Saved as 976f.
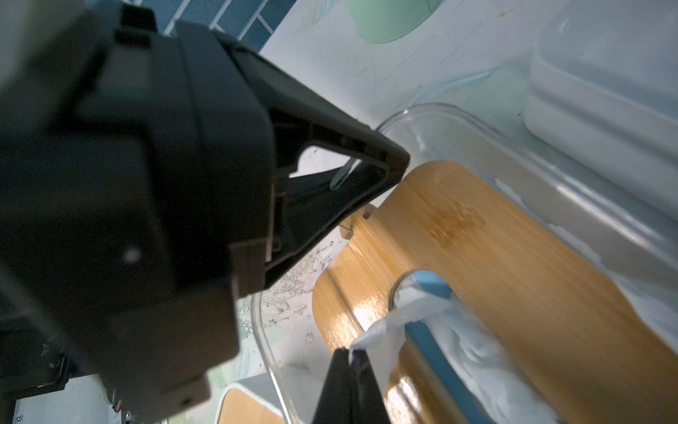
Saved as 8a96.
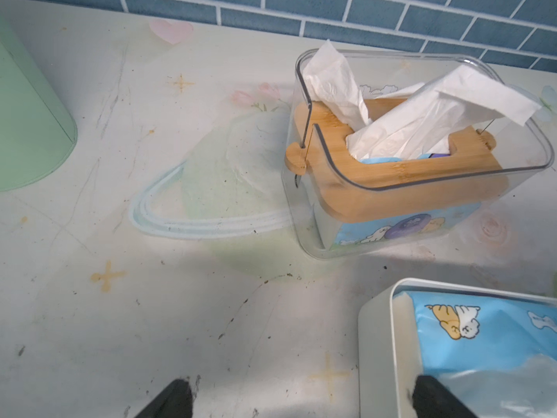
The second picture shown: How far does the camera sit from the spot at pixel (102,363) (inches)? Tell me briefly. 7.4 in from the camera.
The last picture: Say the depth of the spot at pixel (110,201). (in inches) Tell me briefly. About 9.8 in.
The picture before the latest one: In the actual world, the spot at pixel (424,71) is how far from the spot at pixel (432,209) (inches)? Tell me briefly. Best guess: 7.1 in.
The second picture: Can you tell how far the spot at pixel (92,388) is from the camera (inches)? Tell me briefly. It's about 7.1 in away.
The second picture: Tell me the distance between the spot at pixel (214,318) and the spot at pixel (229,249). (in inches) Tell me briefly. I'd say 2.2 in.
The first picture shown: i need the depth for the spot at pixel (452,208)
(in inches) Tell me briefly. 4.1 in from the camera.
